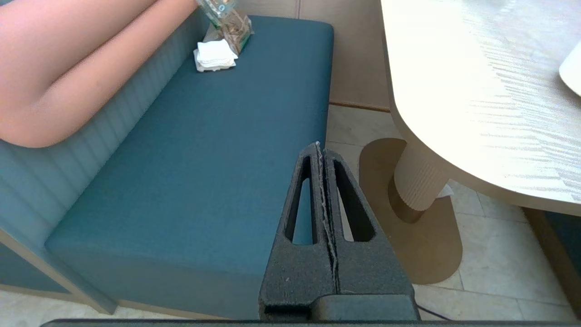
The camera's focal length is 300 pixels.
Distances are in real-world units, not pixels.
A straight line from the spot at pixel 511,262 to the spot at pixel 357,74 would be 106 cm long.
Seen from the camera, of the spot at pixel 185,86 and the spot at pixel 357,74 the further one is the spot at pixel 357,74.
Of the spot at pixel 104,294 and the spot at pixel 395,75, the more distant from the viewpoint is the spot at pixel 104,294.
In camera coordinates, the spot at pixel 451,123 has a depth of 39 cm.
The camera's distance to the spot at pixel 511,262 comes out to 106 cm.
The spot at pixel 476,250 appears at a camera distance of 108 cm.
